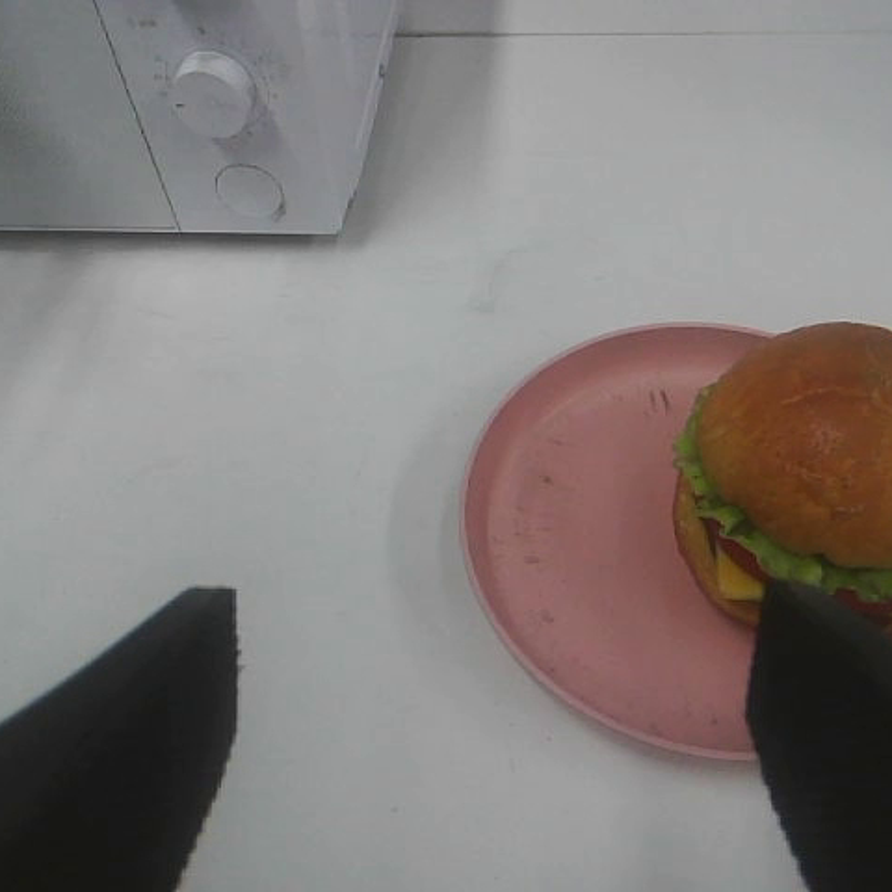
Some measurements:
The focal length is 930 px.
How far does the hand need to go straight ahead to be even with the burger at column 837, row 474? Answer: Around 0.178 m to go.
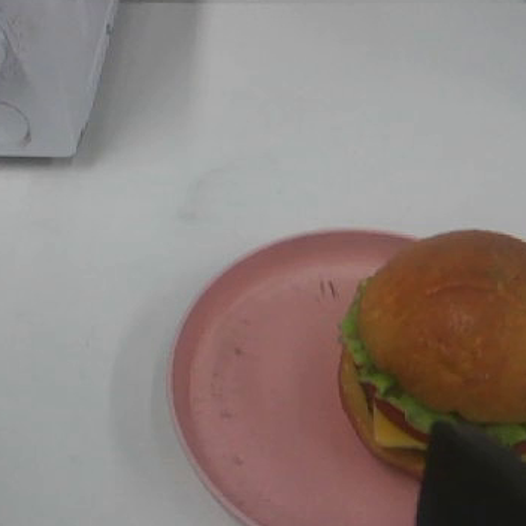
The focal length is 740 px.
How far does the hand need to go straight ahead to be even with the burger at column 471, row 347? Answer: Around 0.178 m to go.
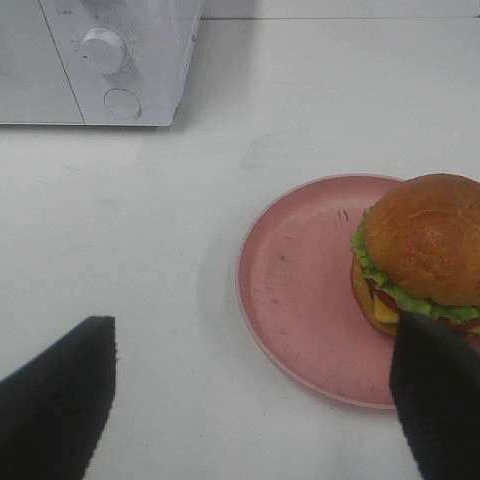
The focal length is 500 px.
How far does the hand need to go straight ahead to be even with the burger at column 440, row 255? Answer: Around 0.178 m to go.
